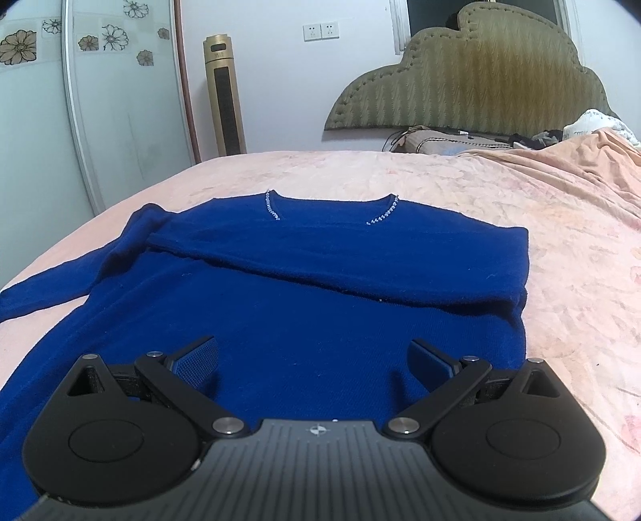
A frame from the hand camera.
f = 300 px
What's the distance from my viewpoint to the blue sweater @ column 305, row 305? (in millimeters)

The camera is 229 mm from the blue sweater @ column 305, row 305.

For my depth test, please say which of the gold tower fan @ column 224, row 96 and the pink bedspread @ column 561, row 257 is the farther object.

The more distant is the gold tower fan.

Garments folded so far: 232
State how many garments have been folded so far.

So far, 232 garments have been folded.

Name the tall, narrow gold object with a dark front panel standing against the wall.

It looks like a tower fan or a similar tower-shaped appliance.

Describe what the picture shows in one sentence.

A blue long-sleeved sweater is laid out on a pale pink bed in front of a black two-fingered gripper, with a padded headboard and a sliding-door wardrobe in the background.

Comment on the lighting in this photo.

Bright, fairly even indoor light

